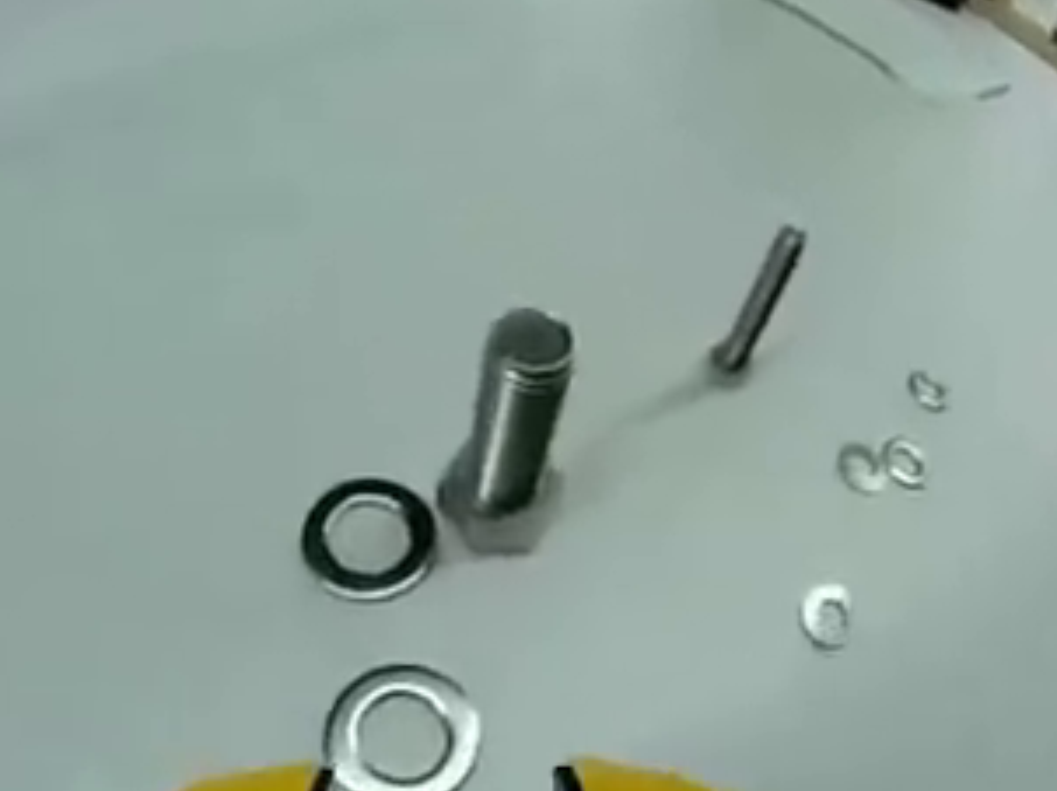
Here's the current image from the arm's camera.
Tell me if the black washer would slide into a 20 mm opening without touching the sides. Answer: No
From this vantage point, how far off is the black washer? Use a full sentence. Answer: Measured from the camera, the black washer is 191 mm away.
